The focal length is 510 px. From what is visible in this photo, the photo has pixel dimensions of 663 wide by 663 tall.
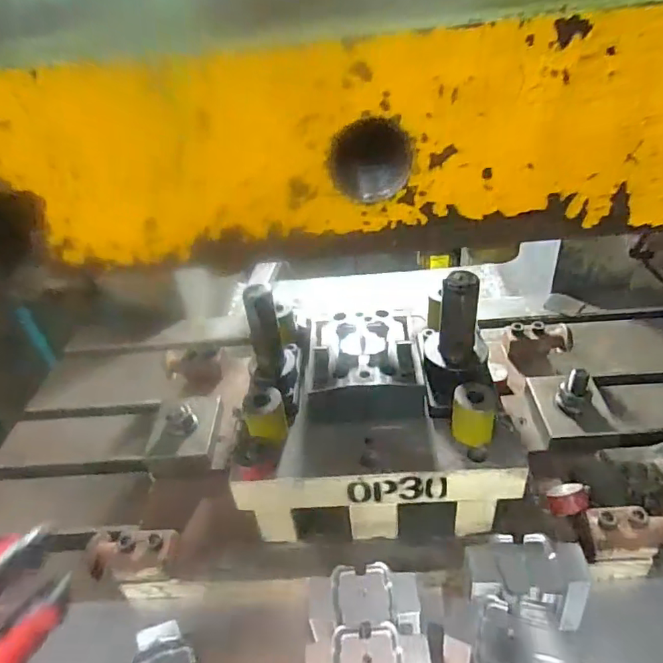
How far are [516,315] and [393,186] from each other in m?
0.788

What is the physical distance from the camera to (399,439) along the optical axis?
51.7 centimetres

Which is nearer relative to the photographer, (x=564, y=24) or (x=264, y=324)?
(x=564, y=24)

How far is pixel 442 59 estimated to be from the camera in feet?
0.558

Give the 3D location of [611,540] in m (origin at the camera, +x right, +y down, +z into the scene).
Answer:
(0.272, 0.203, 0.499)

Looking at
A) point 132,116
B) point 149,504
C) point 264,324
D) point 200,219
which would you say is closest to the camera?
point 132,116

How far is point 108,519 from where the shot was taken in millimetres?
647

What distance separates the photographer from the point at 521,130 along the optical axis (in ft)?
0.601

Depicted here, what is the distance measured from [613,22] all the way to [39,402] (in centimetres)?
86.2

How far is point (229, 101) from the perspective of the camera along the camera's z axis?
181 mm

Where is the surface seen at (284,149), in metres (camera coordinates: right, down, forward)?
(-0.017, -0.067, 0.189)

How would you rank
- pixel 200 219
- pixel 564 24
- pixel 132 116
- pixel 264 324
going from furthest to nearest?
pixel 264 324 > pixel 200 219 > pixel 132 116 > pixel 564 24

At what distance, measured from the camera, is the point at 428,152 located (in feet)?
0.618

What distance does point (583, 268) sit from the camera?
0.915 m

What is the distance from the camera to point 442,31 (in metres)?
0.165

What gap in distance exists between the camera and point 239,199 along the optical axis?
0.661 feet

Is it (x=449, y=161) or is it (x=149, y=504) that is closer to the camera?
(x=449, y=161)

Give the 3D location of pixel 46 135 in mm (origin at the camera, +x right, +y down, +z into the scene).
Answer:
(-104, -71, 187)

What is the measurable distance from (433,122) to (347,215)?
46 millimetres

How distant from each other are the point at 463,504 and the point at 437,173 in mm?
413

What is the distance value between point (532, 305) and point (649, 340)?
18.4cm

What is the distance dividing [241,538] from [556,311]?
630mm

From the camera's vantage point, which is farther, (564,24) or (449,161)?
(449,161)
